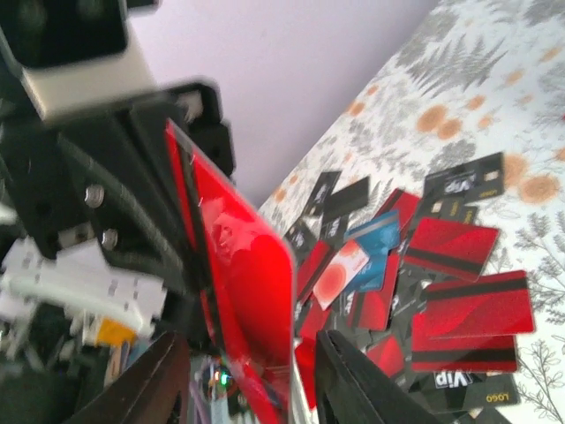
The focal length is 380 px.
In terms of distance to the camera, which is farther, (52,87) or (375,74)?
(375,74)

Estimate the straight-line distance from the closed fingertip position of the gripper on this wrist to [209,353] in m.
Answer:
0.45

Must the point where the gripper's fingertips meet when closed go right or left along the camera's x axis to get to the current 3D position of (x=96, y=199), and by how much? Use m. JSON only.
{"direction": "left", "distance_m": 0.065}

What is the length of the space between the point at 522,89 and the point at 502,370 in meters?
0.29

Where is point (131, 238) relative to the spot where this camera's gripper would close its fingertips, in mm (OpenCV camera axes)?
(-55, -24, 56)

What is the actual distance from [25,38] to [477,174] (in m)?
0.41

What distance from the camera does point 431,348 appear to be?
0.35 meters

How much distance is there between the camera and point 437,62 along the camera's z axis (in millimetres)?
558

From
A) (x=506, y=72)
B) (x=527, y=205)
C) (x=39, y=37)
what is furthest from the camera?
(x=506, y=72)

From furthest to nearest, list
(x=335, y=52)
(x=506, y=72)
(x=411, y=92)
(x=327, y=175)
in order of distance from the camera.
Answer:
(x=335, y=52) > (x=327, y=175) > (x=411, y=92) > (x=506, y=72)

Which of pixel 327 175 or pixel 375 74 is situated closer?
pixel 327 175

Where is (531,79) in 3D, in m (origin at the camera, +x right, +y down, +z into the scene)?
(0.260, -0.139, 0.420)

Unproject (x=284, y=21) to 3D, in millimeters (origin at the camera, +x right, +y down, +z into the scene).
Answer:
(2, -316, 633)

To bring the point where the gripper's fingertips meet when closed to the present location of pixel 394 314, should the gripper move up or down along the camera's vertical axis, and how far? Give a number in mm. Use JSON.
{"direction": "down", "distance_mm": 70}

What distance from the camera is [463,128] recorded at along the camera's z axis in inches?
18.01

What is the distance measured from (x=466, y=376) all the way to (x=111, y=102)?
329 millimetres

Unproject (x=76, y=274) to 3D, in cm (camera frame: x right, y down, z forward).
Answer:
(-24.8, 7.5, 43.2)

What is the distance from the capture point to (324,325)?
0.47m

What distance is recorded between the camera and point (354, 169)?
0.58 m

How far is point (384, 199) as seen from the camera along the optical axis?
50.0cm

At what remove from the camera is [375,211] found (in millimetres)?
502

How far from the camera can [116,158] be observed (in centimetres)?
12.3

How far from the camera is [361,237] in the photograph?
494 millimetres

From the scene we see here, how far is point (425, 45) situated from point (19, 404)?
2448 millimetres

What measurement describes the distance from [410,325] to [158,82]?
541mm

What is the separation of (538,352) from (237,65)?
22.51 inches

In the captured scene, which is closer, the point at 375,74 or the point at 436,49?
the point at 436,49
